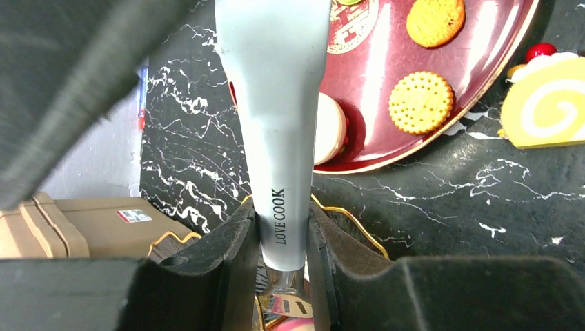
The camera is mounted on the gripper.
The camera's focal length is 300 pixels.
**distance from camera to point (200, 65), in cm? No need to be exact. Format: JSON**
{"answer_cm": 44}

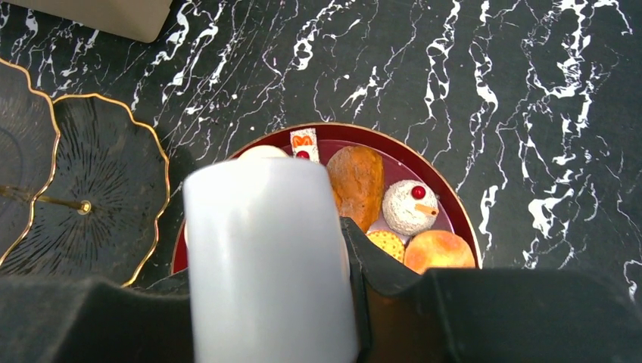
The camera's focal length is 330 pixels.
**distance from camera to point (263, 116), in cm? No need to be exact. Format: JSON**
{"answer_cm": 39}

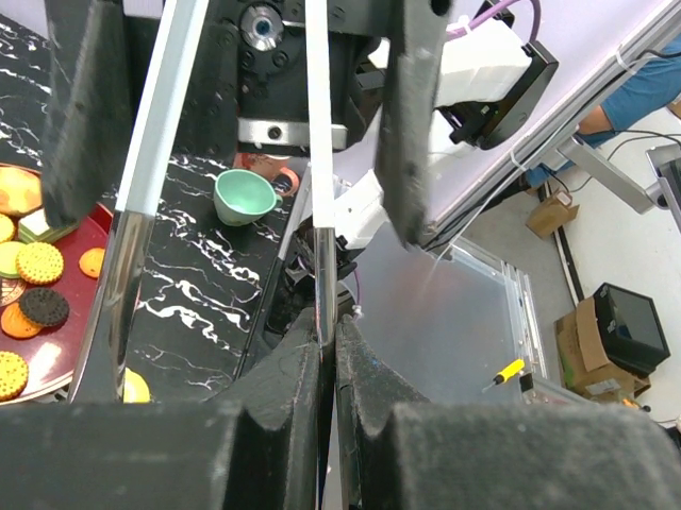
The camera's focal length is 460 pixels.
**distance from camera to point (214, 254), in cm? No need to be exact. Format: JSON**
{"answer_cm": 66}

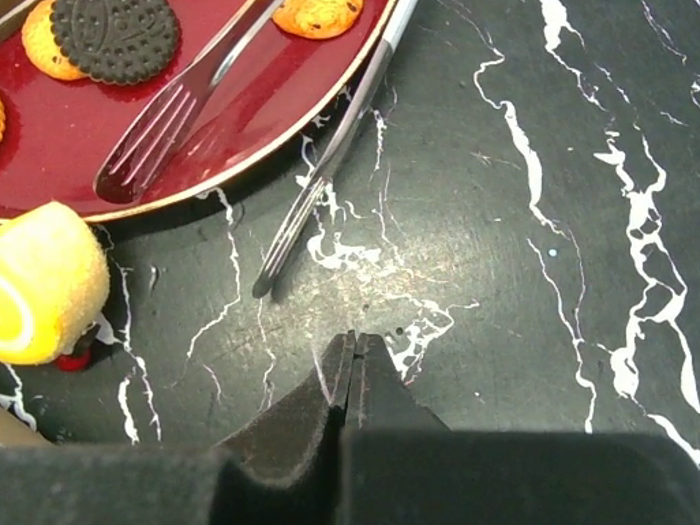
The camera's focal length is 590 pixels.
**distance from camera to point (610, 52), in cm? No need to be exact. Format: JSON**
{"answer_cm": 27}

